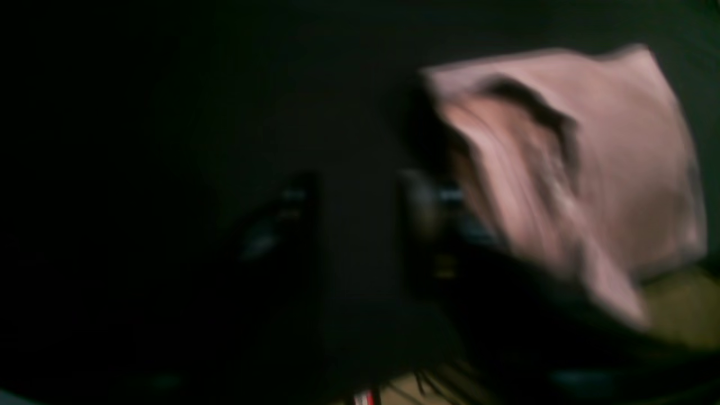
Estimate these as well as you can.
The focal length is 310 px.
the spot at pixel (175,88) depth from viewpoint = 5.9 inches
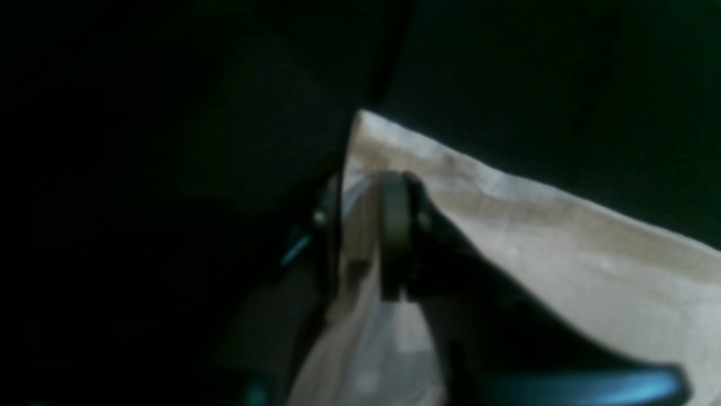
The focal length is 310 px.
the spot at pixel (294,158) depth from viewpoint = 4.6 inches
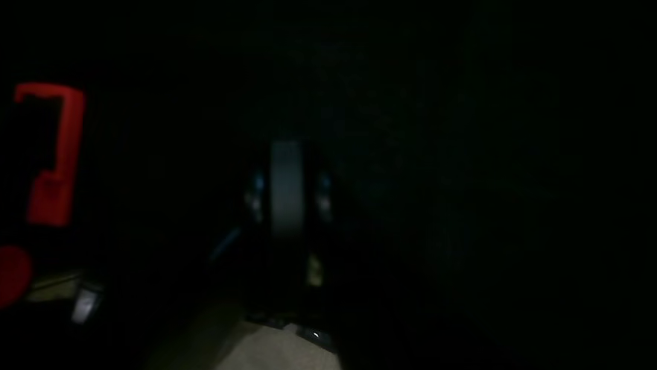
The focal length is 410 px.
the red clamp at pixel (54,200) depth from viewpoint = 5.7 inches
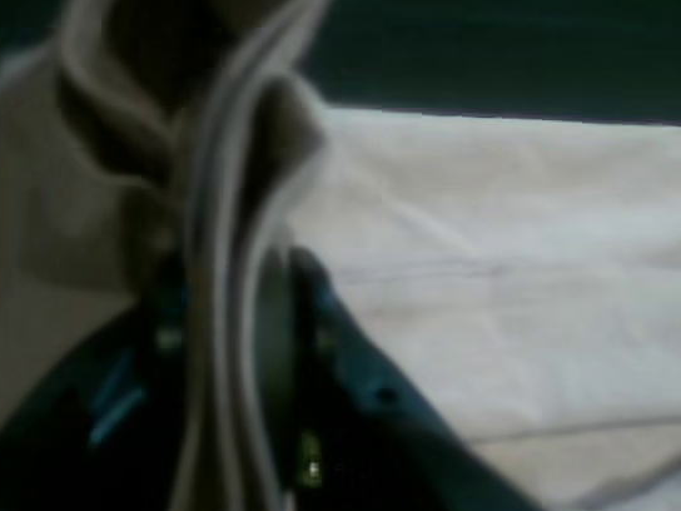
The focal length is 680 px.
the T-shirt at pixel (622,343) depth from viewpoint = 8.9 inches
